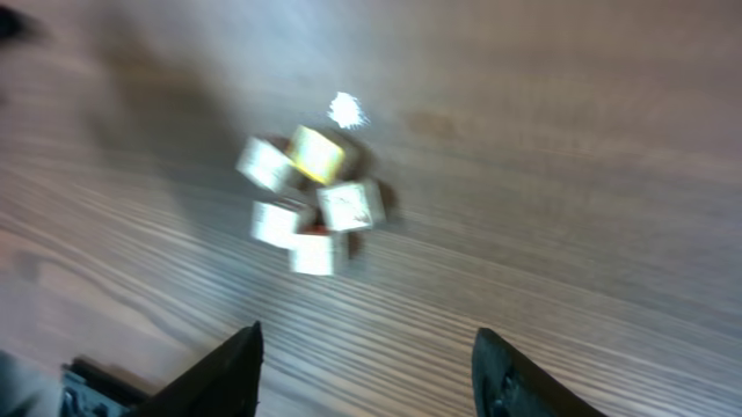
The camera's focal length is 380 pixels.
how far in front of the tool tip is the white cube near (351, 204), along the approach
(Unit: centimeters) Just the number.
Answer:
17.0
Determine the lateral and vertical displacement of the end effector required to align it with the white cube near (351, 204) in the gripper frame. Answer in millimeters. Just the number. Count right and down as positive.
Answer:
-12, 37
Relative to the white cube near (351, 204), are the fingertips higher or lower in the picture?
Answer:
lower
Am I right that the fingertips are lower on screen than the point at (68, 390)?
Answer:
no
